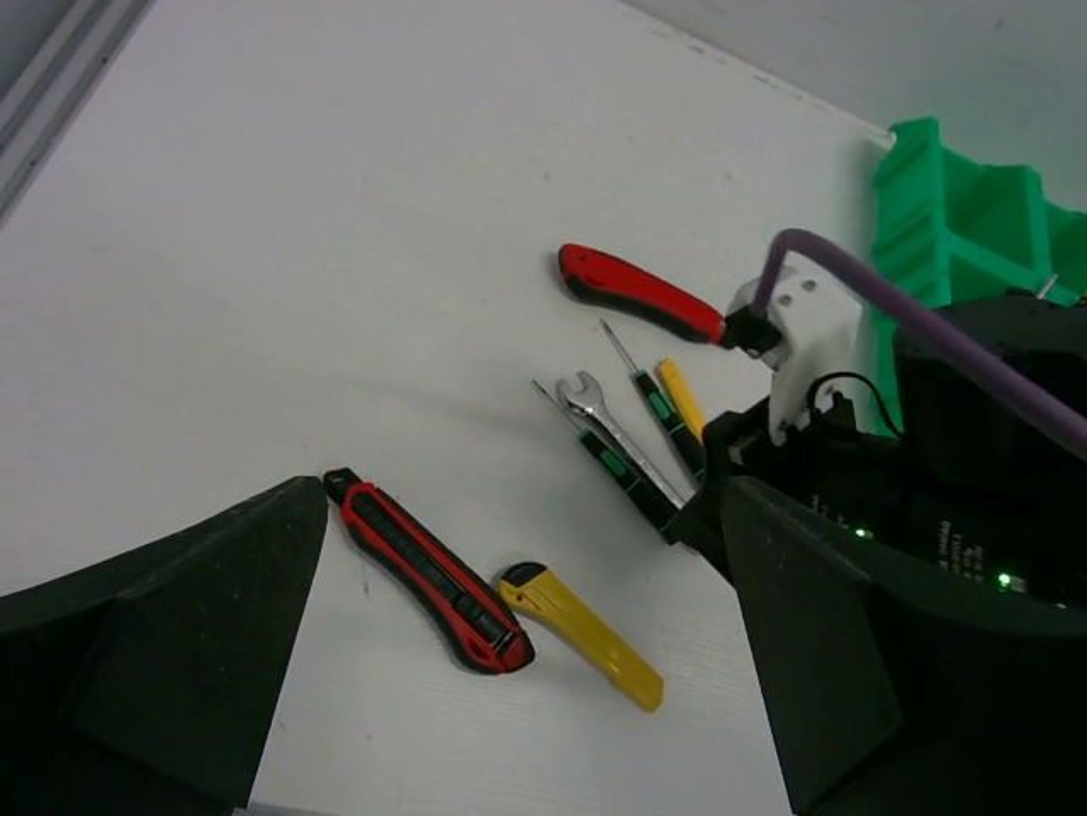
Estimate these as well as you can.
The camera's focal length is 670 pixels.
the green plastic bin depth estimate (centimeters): 67.1
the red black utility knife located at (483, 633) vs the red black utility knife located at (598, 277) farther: red black utility knife located at (598, 277)
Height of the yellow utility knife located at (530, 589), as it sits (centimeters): 1.6
